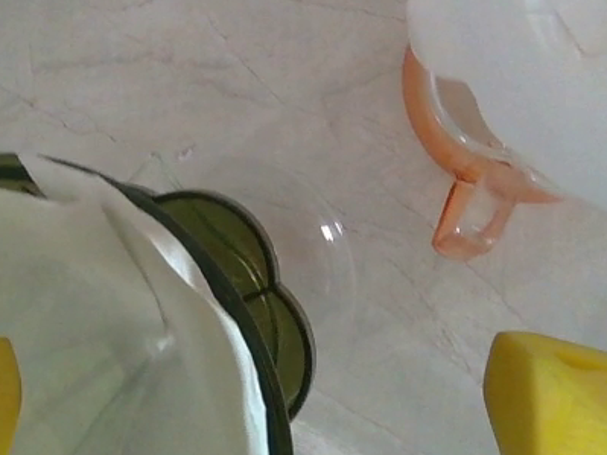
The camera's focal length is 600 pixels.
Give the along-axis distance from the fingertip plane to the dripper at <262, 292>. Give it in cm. 6.5
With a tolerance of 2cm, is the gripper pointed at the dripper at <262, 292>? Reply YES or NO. NO
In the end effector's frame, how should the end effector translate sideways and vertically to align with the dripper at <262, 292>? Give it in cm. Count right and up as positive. (0.5, -4.1)
